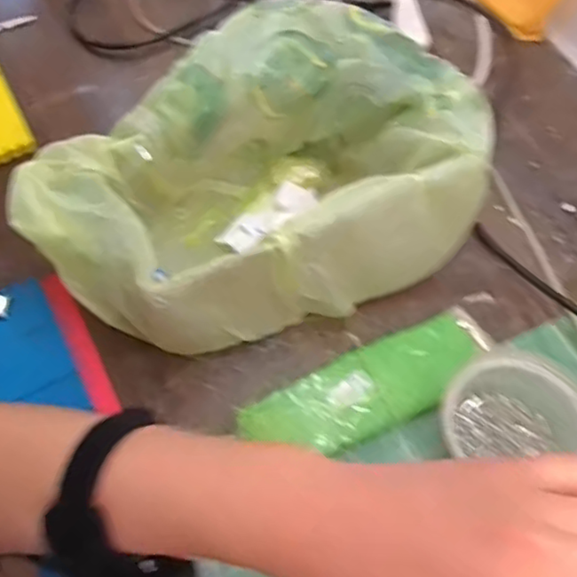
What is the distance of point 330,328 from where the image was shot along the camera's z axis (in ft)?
1.654

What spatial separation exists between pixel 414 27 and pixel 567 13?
150 mm

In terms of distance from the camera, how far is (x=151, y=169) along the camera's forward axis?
463 millimetres

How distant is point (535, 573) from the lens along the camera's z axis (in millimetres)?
227

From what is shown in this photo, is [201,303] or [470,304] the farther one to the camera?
[470,304]

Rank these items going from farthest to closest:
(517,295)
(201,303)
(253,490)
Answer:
(517,295) → (201,303) → (253,490)

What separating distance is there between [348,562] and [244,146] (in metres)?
0.340

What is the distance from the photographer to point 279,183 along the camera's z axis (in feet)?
1.700

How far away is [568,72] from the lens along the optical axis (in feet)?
2.113

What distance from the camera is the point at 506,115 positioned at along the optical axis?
1.980ft

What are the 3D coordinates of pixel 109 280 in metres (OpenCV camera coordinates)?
(-0.120, -0.006, 0.421)

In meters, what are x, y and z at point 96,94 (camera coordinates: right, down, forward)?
(-0.192, -0.193, 0.624)

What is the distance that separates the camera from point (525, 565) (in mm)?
228

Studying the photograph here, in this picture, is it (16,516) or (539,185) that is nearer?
(16,516)

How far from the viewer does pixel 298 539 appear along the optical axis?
0.258 metres

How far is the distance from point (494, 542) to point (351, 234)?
0.792 ft

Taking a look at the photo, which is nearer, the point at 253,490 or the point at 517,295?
the point at 253,490

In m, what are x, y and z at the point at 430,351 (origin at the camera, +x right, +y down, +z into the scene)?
(0.104, 0.046, 0.478)

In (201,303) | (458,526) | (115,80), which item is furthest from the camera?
(115,80)

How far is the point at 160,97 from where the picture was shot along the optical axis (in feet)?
1.552

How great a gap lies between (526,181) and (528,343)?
154 mm

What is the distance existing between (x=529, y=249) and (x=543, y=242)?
0.58 inches
